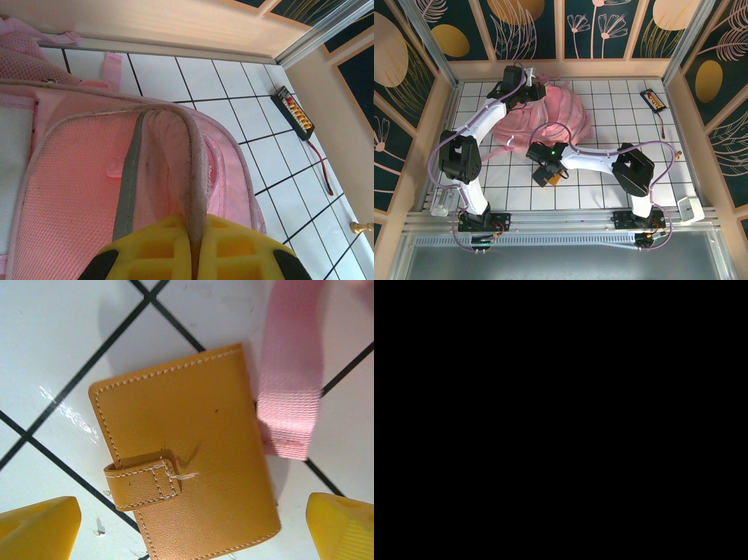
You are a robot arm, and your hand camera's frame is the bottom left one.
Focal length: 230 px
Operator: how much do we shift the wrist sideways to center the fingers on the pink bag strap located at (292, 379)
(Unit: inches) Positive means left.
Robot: -2
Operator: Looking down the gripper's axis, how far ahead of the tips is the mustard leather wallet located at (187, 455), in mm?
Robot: 25
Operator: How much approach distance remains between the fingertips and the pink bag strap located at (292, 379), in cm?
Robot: 5
